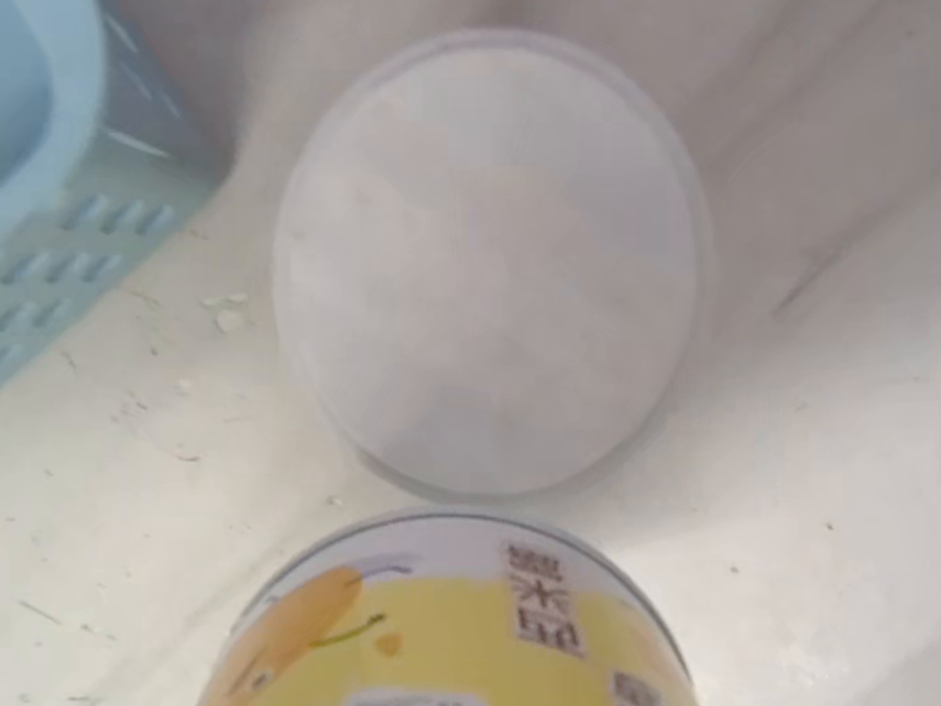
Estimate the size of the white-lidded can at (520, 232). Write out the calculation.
Physical size ~ 6.4 cm
Opposite edges: (331, 423), (651, 102)
Size in pixels = sqrt((651 - 331)**2 + (423 - 102)**2) = 453 px
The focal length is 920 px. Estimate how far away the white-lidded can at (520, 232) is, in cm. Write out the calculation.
Depth = focal length * physical size / size in pixels = 920 * 6.4 / 453 = 13.0 cm
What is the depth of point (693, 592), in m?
0.215
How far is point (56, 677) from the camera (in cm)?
24.0
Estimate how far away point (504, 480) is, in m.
0.143
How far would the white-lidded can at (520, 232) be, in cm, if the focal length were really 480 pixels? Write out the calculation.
Depth = focal length * physical size / size in pixels = 480 * 6.4 / 453 = 6.8 cm
